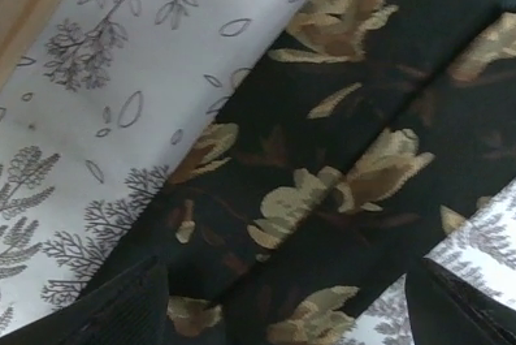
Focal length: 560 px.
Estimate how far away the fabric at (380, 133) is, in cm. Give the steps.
True size: about 7.1 cm
Edges: (287, 27), (455, 219)
Size in pixels = sqrt((455 - 287)^2 + (219 - 27)^2) = 255 px
Distance = focal length * true size / size in pixels = 560 * 7.1 / 255 = 15.6 cm
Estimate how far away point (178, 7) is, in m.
0.144
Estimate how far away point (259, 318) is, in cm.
16.7
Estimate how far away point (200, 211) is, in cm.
15.6
